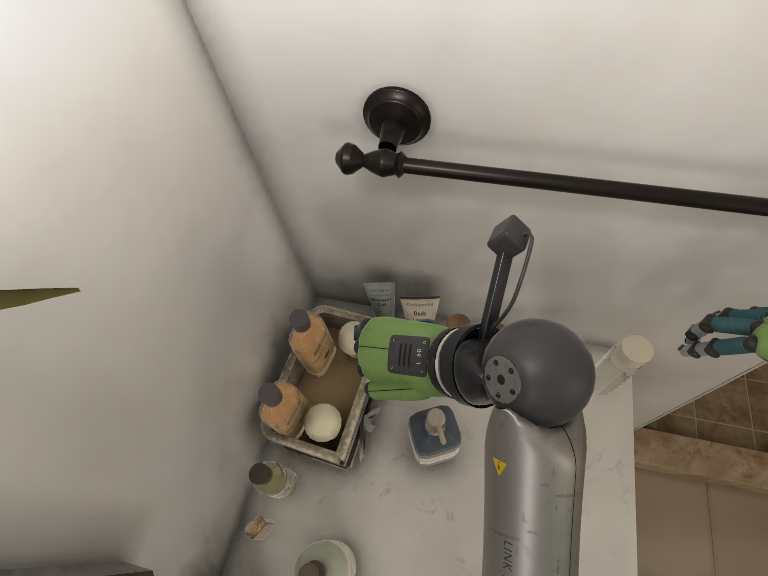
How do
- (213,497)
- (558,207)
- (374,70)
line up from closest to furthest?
(374,70)
(558,207)
(213,497)

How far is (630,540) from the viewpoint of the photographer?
0.647m

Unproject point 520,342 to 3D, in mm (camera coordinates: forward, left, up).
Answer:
(288, -87, -35)

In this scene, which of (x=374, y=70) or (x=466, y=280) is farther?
(x=466, y=280)

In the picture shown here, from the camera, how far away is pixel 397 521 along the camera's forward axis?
68.2cm

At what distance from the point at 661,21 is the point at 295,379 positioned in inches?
24.95

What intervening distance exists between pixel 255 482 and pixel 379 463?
0.208 m

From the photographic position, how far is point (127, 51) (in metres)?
0.348

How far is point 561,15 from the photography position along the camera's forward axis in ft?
1.116

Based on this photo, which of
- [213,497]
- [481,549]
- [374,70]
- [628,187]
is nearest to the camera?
[628,187]

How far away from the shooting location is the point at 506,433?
29.1 centimetres

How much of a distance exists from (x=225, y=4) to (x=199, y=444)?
47.0 centimetres

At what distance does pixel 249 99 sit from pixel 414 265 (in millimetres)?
334

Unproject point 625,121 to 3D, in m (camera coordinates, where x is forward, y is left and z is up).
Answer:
(0.405, -0.216, 0.149)

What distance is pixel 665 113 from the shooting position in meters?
0.389

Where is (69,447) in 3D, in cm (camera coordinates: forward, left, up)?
(35.5, 24.7, -12.5)

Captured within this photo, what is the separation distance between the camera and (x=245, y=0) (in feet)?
1.268

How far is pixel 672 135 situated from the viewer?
40.6 centimetres

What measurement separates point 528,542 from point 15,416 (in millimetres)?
351

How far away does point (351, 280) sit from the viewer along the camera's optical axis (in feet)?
2.598

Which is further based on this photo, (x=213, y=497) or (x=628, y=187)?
(x=213, y=497)

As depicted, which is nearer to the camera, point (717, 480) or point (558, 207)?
point (558, 207)

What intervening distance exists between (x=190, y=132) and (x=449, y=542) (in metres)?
0.636
